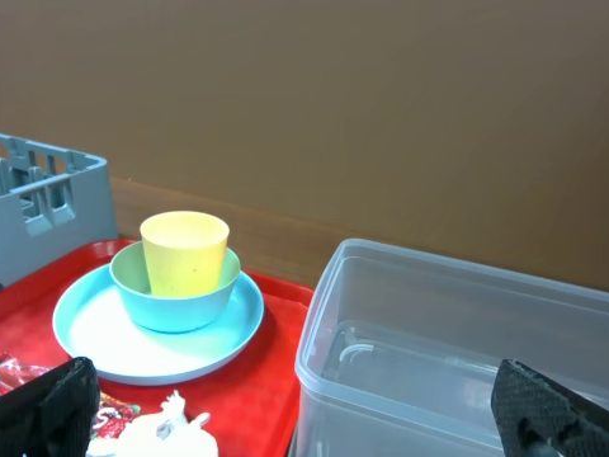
1. Tell me the distance from the viewpoint to pixel (166, 286).
A: 35.1 cm
B: 52.1 cm
C: 23.6 cm
A
2. Tell me the distance from the viewpoint to pixel (316, 132).
A: 122.0 cm
B: 27.9 cm
C: 58.3 cm
D: 13.3 cm
C
3. Tell me the distance from the viewpoint to pixel (425, 135).
A: 80.8 cm
B: 36.5 cm
C: 54.3 cm
D: 120.1 cm
C
4. Tell me the distance from the viewpoint to pixel (423, 178).
A: 56.6 cm
B: 29.9 cm
C: 107.0 cm
A
5. Tell me the distance from the viewpoint to pixel (487, 423).
A: 50.0 cm
B: 32.7 cm
B
6. Tell me the distance from the viewpoint to pixel (505, 253).
A: 27.5 cm
B: 57.3 cm
B
7. Estimate how far pixel (166, 286) lies from pixel (425, 135) in the physical scene.
A: 37.9 cm
B: 81.3 cm
C: 17.7 cm
A
